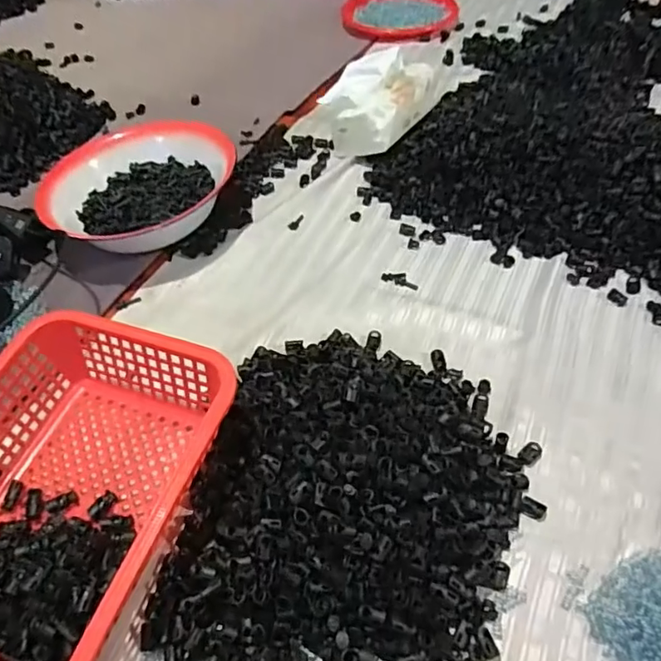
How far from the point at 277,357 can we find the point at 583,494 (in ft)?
0.986

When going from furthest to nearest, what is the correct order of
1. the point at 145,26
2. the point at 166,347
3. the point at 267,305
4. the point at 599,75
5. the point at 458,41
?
the point at 145,26 → the point at 458,41 → the point at 599,75 → the point at 267,305 → the point at 166,347

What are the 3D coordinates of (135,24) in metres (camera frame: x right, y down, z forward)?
(-0.425, -0.652, 1.212)

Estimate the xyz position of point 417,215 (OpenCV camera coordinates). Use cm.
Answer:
(10.8, -14.3, 72.8)

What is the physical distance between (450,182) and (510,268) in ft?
0.471

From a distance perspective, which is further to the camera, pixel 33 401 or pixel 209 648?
pixel 33 401

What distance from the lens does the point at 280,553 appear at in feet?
1.333

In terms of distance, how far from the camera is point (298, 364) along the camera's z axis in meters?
0.545

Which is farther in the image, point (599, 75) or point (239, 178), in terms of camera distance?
point (599, 75)

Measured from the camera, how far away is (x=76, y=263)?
65.3cm

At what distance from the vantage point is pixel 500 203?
0.705 metres

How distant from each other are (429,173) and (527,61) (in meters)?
0.384

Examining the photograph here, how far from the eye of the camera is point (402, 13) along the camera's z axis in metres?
1.114

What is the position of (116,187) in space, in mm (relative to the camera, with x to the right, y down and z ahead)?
(-293, -193, 744)

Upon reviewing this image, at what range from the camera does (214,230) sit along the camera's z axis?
27.82 inches

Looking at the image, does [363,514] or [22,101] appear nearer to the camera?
[363,514]

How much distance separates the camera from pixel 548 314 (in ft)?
1.976

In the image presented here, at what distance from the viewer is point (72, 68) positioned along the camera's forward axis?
1.054 meters

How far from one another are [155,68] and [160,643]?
100.6cm

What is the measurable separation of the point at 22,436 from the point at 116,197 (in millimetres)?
375

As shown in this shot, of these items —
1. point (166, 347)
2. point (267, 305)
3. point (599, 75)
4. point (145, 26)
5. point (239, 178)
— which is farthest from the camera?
point (145, 26)

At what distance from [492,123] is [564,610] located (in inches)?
22.91

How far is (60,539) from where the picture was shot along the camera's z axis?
41.8cm
